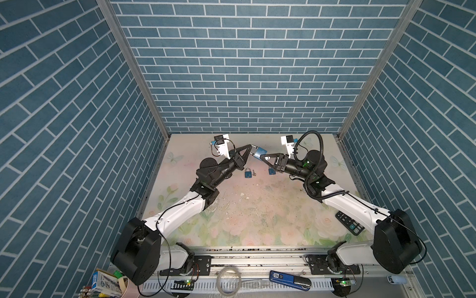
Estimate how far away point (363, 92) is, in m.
1.004
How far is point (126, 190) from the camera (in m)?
0.858
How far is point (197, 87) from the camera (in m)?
0.998
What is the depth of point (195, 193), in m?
0.589
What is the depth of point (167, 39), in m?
0.815
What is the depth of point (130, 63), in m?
0.870
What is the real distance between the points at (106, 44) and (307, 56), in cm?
87.6
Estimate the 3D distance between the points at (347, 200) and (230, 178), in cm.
39.4
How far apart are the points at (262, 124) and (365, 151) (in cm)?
61.5
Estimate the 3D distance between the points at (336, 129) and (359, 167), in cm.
30.5
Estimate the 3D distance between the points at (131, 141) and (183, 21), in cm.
59.2
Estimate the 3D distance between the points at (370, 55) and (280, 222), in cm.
91.0
